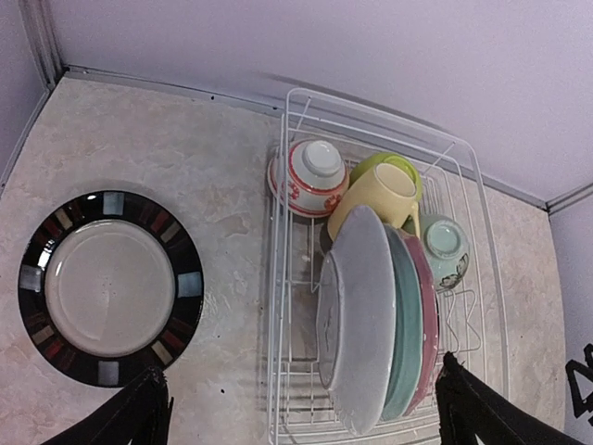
**Locate the teal plate with one point.**
(408, 315)

**Point to the pale yellow mug.**
(375, 190)

**How far is the dark pink plate seen at (428, 320) displaced sideways from the gripper fingers? Round it. Say it as you would aloud.**
Right by ten centimetres.

**I need to center on the red-and-white bowl seen at (311, 175). Shift left or right?**
Right.

